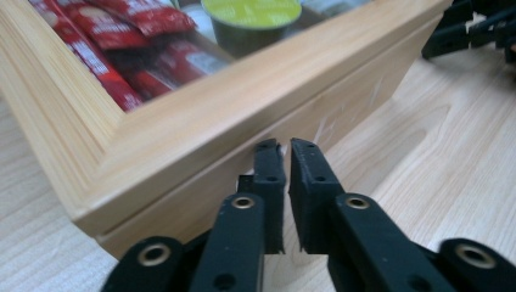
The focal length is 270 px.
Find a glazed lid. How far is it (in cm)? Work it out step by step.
Position in the image: (244, 13)
Opposite edges: (208, 13), (299, 13)
Size in the image = 299 - 208 = 91 px
Real size: about 4.8 cm
Distance = focal length * real size / size in the image = 270 * 4.8 / 91 = 14.2 cm
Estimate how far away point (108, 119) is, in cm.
7.7
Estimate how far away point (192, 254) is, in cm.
6.2
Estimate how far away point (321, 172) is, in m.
0.079
